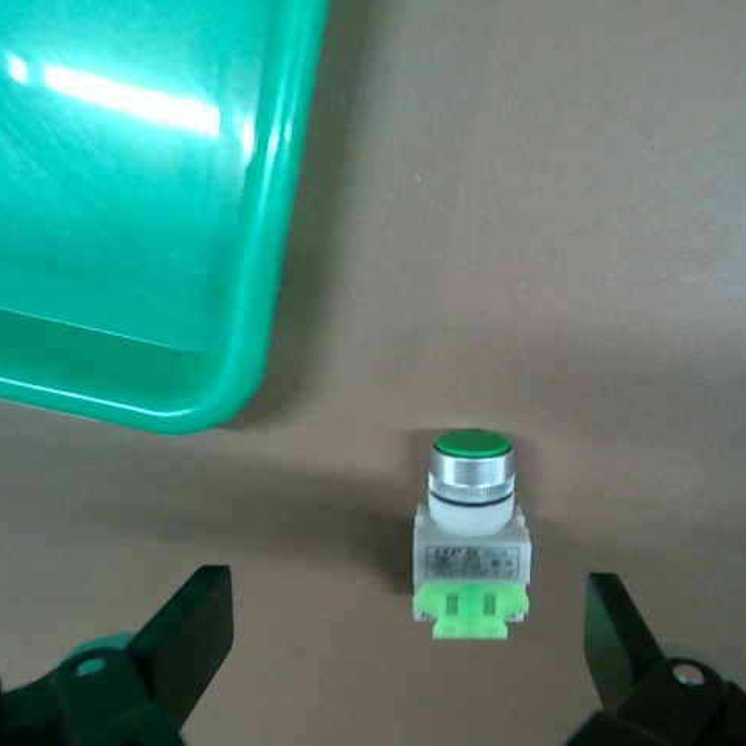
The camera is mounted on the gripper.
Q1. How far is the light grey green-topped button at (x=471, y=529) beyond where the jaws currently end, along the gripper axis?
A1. 20 millimetres

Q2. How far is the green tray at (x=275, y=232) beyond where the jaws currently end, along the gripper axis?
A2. 9 millimetres

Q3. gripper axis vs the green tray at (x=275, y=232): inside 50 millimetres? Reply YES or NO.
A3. NO

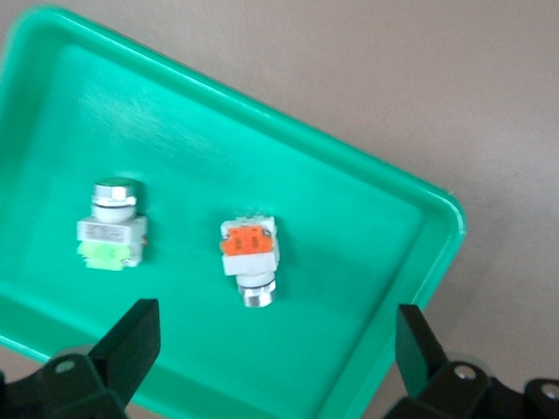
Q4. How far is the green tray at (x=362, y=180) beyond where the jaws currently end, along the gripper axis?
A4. 141 millimetres

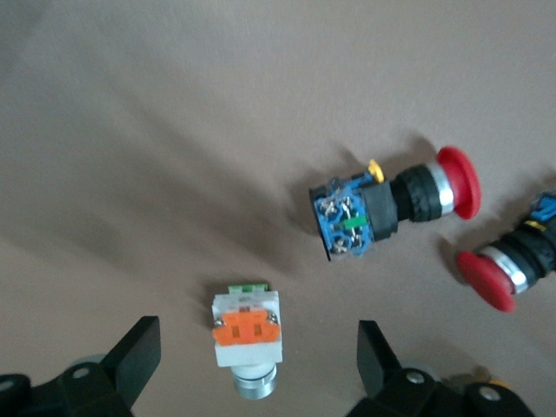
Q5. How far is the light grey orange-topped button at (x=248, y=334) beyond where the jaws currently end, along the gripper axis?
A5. 11 millimetres

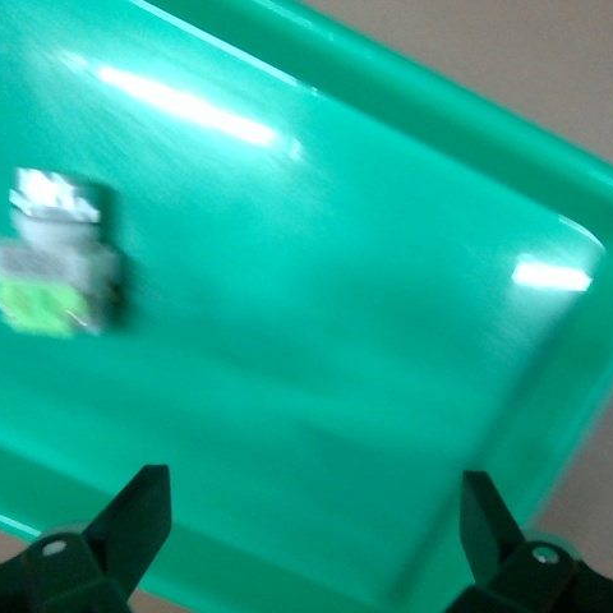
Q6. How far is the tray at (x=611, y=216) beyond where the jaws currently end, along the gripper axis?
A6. 45 millimetres

